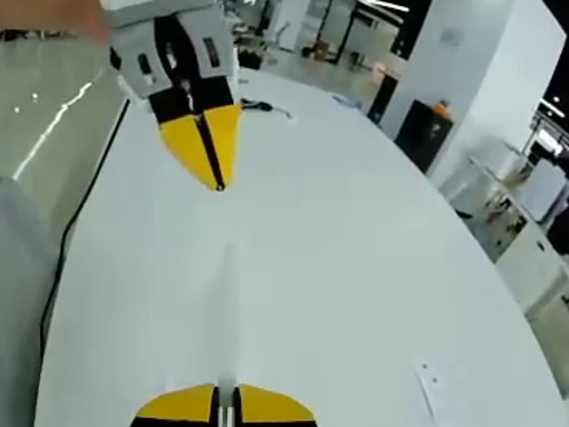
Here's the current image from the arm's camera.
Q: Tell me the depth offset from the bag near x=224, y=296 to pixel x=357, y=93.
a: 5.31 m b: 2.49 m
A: a
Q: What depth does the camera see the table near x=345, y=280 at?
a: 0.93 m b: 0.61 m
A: b
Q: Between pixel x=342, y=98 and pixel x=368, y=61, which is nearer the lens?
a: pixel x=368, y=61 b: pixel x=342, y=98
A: b
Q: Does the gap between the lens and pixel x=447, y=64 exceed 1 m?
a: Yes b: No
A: a
